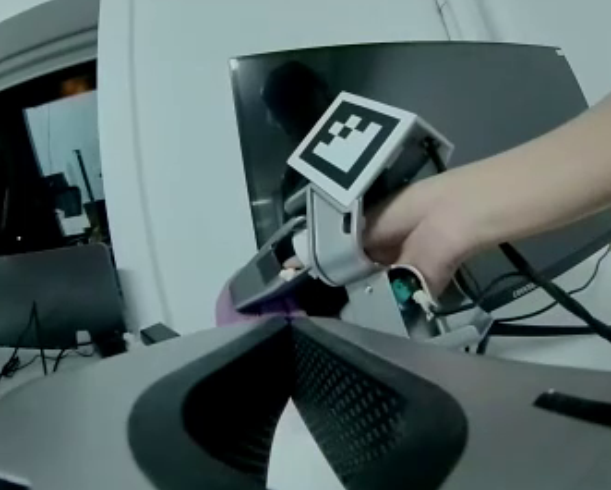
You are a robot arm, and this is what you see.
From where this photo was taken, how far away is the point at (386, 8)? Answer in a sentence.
The camera's distance to the point at (386, 8) comes out to 66.1 cm.

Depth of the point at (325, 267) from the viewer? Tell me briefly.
The camera depth at the point at (325, 267) is 15.8 cm.

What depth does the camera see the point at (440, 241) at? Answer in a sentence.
The point at (440, 241) lies at roughly 15.1 cm from the camera.

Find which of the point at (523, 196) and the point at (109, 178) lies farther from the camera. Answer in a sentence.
When the point at (523, 196) and the point at (109, 178) are compared by camera distance, the farther is the point at (109, 178).

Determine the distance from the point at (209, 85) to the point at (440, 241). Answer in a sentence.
A straight line from the point at (209, 85) to the point at (440, 241) would be 70.8 cm long.

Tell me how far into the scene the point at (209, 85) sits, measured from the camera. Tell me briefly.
The depth of the point at (209, 85) is 62.5 cm.

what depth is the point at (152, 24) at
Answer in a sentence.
The z-distance from the camera to the point at (152, 24) is 56.5 cm.

